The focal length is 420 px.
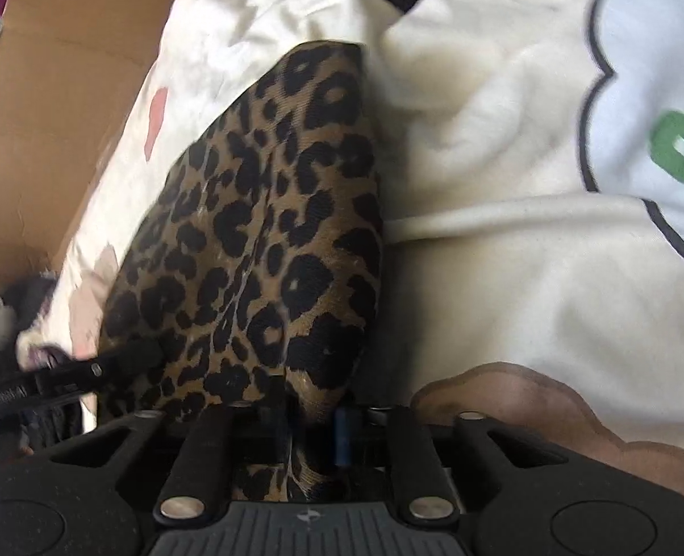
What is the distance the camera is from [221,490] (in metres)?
0.059

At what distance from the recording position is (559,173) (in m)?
0.126

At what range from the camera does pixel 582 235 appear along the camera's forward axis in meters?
0.116

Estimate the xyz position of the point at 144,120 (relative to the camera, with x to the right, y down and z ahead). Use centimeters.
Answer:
(-20.6, -16.8, 39.0)

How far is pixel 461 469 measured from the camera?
0.252ft

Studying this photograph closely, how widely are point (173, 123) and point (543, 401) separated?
34.1cm

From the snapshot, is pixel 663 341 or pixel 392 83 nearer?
pixel 663 341

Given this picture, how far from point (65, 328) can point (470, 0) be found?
0.616 meters

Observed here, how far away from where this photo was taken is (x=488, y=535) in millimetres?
49

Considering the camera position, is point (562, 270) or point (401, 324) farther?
point (401, 324)

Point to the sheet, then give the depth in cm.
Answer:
(514, 264), 13.2 cm

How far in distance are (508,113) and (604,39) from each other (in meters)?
0.047

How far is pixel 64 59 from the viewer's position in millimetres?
390

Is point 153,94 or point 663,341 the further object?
point 153,94

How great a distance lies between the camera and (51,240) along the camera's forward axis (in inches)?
27.66

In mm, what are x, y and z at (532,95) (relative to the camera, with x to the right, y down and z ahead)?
(68, -64, 128)

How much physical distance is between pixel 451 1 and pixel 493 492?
18.4 cm

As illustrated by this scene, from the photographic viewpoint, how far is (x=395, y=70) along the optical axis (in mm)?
171

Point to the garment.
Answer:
(258, 253)
